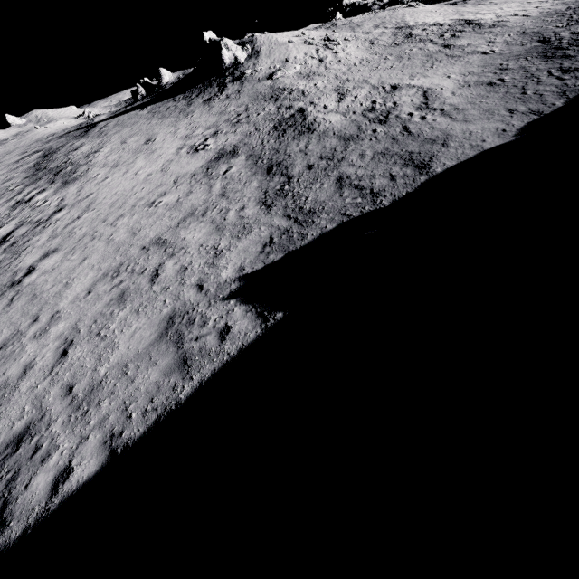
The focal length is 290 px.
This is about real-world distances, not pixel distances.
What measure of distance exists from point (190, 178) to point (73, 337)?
32.0ft

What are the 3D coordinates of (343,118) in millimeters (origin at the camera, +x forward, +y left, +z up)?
(16453, -3059, 9692)

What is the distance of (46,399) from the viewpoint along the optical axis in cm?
720

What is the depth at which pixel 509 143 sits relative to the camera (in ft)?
32.7

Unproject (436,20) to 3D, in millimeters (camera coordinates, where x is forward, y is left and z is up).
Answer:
(29672, -15068, 27586)

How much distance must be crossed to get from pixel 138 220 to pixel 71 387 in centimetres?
811

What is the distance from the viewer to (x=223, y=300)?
823 cm

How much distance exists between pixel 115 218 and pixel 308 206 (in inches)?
368

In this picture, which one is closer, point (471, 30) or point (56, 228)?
point (56, 228)

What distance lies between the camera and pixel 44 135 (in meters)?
37.2

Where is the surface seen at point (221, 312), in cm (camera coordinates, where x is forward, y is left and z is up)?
(789, 186, -63)

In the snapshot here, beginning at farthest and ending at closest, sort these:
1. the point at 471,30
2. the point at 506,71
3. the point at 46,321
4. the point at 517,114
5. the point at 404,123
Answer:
the point at 471,30 → the point at 506,71 → the point at 404,123 → the point at 517,114 → the point at 46,321

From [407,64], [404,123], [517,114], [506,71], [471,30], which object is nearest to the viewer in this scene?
[517,114]

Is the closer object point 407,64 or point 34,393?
point 34,393

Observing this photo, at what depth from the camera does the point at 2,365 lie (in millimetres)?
8414

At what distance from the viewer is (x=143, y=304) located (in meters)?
8.96

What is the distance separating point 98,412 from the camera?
6547mm

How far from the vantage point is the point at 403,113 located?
14984mm

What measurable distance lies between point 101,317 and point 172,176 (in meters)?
9.72

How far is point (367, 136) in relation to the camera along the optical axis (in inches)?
553

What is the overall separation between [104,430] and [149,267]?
5.74 meters

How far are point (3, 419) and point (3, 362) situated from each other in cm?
233

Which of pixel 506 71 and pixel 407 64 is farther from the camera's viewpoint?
pixel 407 64
